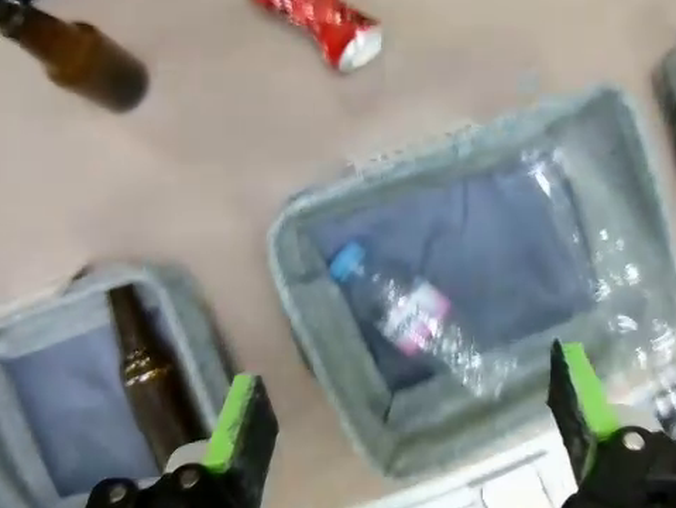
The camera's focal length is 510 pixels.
The camera is separated from point (562, 113) by 0.332 m.
As the crow flies, point (253, 13) to point (281, 30) is 0.033 m.
The straight-line distance between point (562, 113) and point (6, 443) is 0.604 m.
Point (253, 13) lies at roughly 0.431 m from the camera.
Taking depth into account, point (129, 14) and point (242, 501) are 0.471 m apart.
